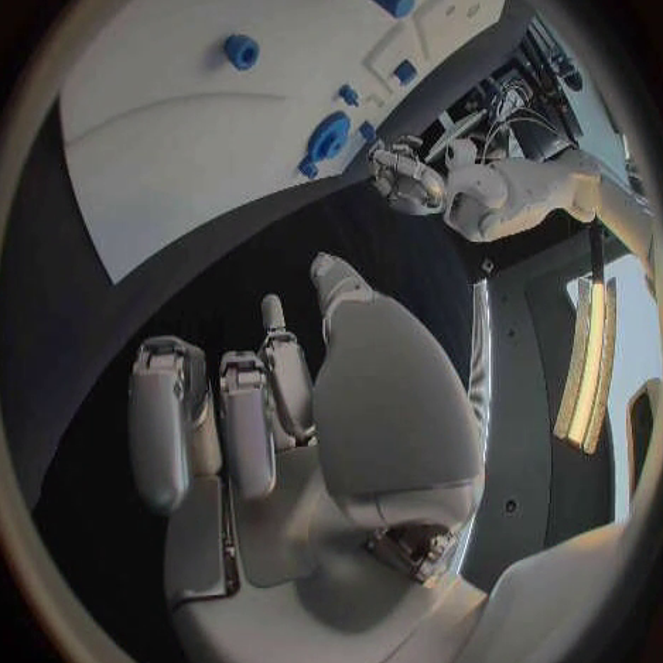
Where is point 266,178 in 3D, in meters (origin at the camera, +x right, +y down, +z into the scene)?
(-0.072, -0.138, 0.180)

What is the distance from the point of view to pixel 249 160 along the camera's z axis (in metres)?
0.135

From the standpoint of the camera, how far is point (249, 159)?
0.134 metres

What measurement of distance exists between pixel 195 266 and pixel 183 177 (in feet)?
0.452

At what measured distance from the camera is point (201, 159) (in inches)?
3.67

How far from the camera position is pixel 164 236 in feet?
0.379

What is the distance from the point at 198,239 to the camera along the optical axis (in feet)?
0.565

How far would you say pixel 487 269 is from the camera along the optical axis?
200.6 centimetres

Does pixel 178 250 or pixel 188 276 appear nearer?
pixel 178 250

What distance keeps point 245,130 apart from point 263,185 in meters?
0.086

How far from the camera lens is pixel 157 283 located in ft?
0.495

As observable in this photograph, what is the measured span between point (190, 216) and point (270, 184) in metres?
0.105

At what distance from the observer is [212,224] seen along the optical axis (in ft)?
0.577

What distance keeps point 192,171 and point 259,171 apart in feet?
0.261

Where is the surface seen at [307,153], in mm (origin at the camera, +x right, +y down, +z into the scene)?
(-29, -178, 196)

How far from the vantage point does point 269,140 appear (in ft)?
0.434

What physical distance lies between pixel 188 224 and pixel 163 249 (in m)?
0.032

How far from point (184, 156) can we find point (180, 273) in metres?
0.140

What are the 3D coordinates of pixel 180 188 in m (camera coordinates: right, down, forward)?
(-0.109, -0.084, 0.096)
